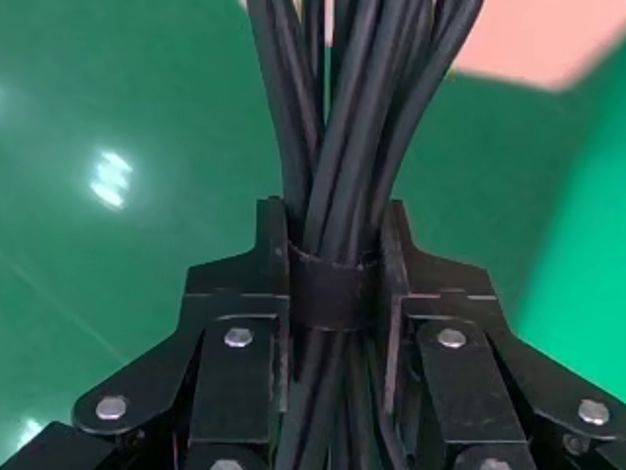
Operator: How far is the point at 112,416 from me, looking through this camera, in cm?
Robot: Roughly 10.6 cm.
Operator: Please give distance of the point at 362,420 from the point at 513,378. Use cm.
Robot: It's about 4.3 cm.
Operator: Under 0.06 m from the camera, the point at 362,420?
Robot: No.
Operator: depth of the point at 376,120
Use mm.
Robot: Close to 144 mm.
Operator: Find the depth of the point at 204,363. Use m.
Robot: About 0.116 m from the camera.
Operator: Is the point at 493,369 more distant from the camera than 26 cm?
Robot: No.
